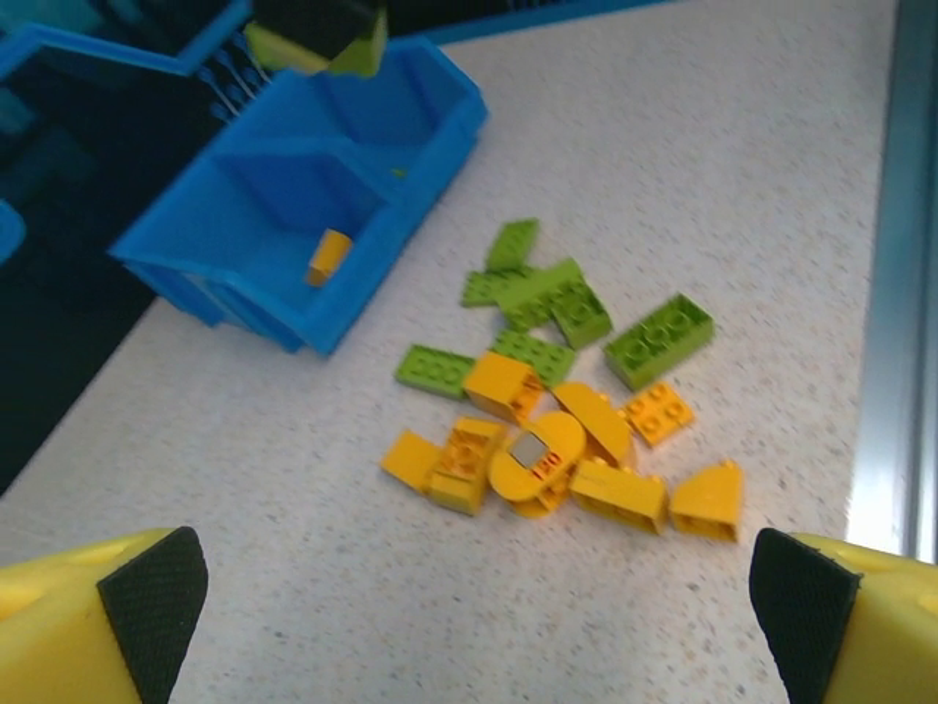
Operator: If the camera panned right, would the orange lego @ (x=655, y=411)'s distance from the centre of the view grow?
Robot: no
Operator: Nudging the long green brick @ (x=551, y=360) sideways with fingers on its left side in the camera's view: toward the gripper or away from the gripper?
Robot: away from the gripper
